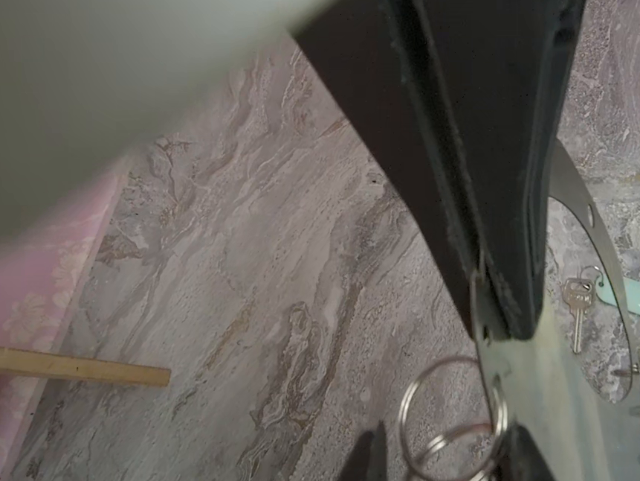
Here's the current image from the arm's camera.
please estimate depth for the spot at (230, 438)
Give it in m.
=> The depth is 0.509 m.
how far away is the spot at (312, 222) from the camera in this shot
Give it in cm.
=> I'd say 53.2 cm.
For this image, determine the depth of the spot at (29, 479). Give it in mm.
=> Estimated at 631 mm.
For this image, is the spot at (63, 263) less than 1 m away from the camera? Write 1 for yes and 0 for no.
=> 1
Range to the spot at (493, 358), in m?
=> Its depth is about 0.100 m.
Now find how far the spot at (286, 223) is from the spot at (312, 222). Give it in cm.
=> I'd say 3.2 cm.
